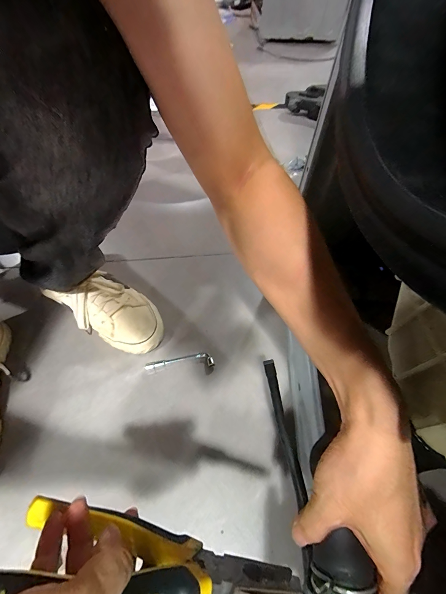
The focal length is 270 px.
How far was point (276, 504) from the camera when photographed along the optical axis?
33.8cm

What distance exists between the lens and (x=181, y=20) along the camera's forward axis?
6.13 inches

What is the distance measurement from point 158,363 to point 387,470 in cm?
34.1

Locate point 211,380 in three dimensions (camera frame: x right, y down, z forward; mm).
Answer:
(-19, 134, 430)

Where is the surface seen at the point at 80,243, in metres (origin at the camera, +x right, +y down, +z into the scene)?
(-0.154, -0.057, 0.291)

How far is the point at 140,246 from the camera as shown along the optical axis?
597 millimetres

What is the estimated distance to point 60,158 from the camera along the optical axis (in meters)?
0.18

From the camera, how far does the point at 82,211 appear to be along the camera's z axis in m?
0.24

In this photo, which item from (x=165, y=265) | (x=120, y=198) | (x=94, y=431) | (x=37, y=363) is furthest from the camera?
(x=165, y=265)

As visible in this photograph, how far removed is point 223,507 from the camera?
335 mm

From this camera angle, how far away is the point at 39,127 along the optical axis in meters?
0.16

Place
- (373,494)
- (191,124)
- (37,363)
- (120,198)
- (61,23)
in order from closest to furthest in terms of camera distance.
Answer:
1. (61,23)
2. (373,494)
3. (191,124)
4. (120,198)
5. (37,363)

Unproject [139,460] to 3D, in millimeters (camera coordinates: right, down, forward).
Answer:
(-114, 223, 366)

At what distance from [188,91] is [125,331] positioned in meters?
0.34

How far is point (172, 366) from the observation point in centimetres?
43.9

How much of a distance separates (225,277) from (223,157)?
1.143 ft

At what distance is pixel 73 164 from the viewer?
18.6cm

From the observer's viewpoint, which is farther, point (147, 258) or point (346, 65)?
point (147, 258)

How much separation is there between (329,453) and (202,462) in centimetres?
23.3

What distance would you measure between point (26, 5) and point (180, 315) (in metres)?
0.42

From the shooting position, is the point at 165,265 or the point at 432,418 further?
the point at 165,265

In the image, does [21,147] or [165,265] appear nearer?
[21,147]

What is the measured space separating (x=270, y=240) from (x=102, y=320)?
1.044 feet
